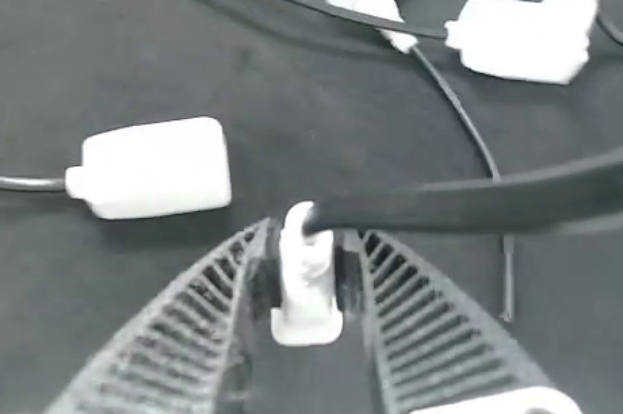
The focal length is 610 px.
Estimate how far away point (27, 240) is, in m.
0.219
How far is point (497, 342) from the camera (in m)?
0.090
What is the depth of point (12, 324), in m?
0.205
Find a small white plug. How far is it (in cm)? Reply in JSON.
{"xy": [305, 288], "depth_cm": 12.3}
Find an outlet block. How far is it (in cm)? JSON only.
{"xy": [152, 169], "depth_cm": 21.2}
